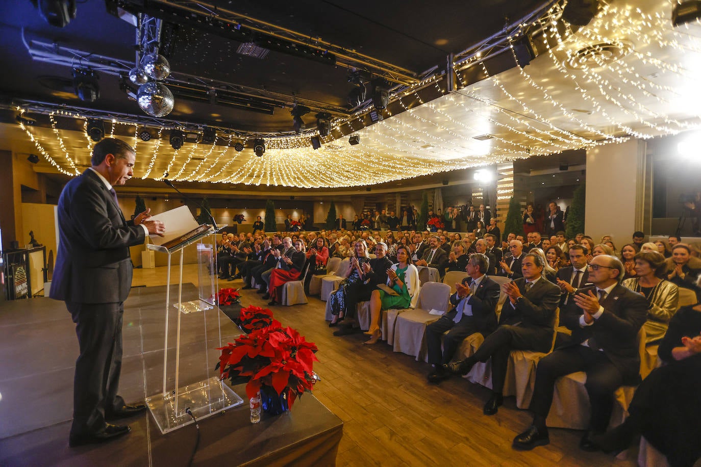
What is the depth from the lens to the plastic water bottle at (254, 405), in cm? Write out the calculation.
Opposite edges: (256, 392), (258, 423)
True size across the line of sight: about 17.1 cm
Size in pixels = sqrt((258 - 256)^2 + (423 - 392)^2) = 31 px
Focal length: about 320 px
Distance = focal length * true size / size in pixels = 320 * 17.1 / 31 = 176.5 cm
